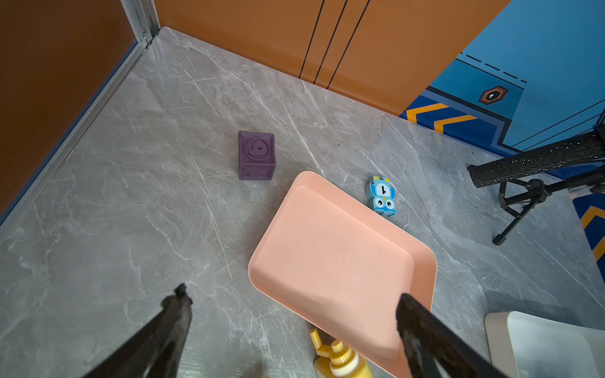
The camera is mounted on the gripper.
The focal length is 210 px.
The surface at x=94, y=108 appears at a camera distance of 14.5 inches.
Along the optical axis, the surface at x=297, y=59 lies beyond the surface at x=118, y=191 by 6.5 inches.
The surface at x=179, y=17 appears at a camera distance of 17.1 inches.
